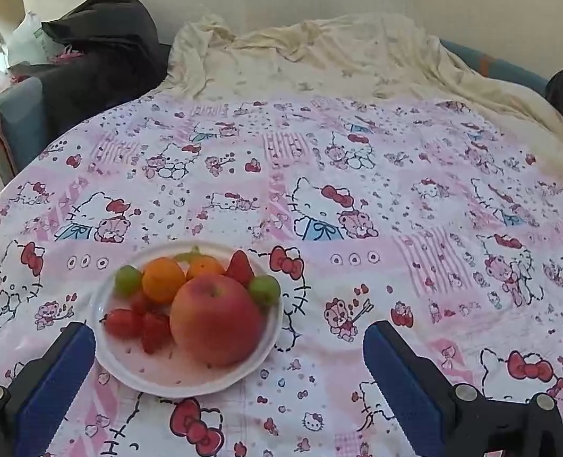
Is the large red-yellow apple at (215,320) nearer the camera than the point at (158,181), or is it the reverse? The large red-yellow apple at (215,320)
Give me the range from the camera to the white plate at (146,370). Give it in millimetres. 267 mm
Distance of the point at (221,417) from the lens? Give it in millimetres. 236 mm
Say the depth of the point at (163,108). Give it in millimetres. 795 mm
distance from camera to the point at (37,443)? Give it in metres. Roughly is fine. 0.05 m
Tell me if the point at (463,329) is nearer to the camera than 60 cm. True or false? True
